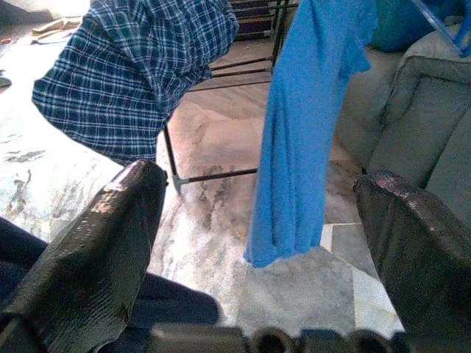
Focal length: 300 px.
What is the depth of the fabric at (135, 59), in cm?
38.5
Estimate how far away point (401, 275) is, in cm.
7.6
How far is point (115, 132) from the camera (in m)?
0.390
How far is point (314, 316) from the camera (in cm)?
76.3
